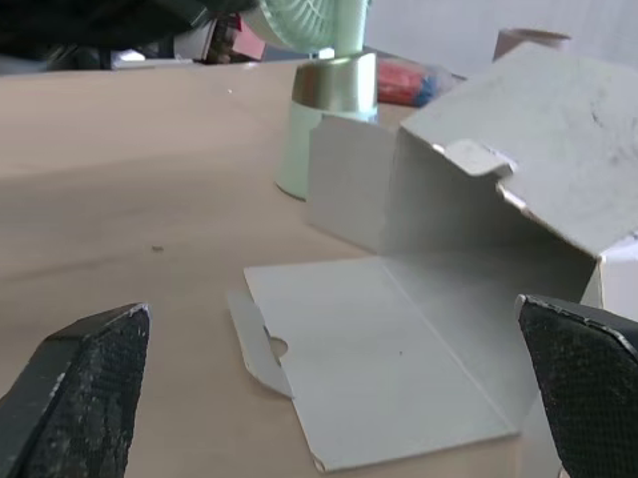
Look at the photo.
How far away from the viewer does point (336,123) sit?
About 321 mm
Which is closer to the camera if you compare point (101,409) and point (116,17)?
Point (101,409)
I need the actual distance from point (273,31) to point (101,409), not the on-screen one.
About 291 mm
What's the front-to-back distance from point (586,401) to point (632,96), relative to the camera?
About 146 mm
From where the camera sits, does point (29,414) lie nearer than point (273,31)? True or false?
True
